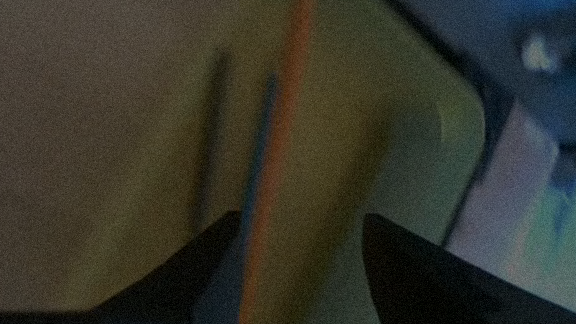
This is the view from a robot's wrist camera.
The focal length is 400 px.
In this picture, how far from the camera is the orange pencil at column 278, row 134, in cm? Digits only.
20.8
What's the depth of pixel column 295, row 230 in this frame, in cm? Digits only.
21.7
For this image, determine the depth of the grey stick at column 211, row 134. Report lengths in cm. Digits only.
19.0
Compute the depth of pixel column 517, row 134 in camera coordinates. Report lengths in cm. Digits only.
30.8
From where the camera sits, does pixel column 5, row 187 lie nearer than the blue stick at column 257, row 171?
yes
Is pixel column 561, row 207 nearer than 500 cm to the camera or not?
yes
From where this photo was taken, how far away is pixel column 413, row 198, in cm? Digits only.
19.3
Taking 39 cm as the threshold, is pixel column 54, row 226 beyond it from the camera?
no
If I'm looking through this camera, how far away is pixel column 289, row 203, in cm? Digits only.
21.5
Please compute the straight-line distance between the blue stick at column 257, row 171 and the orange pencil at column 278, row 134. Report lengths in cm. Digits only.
2.2
